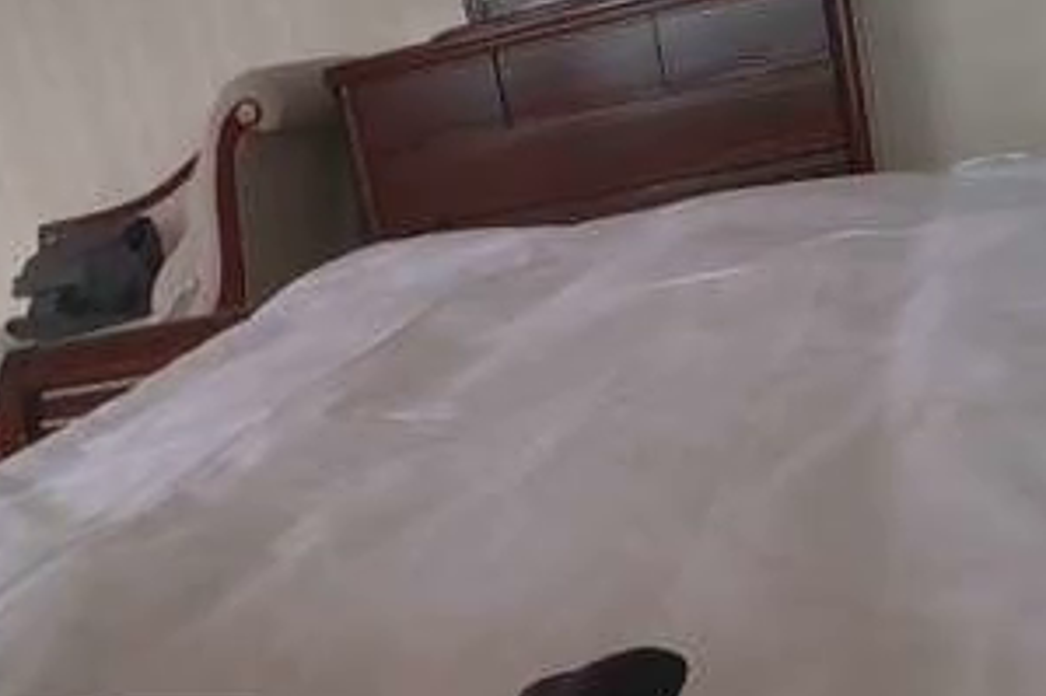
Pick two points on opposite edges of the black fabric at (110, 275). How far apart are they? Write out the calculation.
Real size: about 37.9 cm
Endpoints: (22, 299), (164, 261)
Apparent size = sqrt((164 - 22)^2 + (299 - 261)^2) = 147 px
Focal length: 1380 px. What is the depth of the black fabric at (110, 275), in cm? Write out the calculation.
Distance from the camera = focal length * real size / apparent size = 1380 * 37.9 / 147 = 355.8 cm
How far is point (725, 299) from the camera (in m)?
0.939
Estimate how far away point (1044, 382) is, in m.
0.612
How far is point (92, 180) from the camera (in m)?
3.913
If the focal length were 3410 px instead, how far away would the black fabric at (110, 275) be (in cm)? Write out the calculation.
Distance from the camera = focal length * real size / apparent size = 3410 * 37.9 / 147 = 879.2 cm
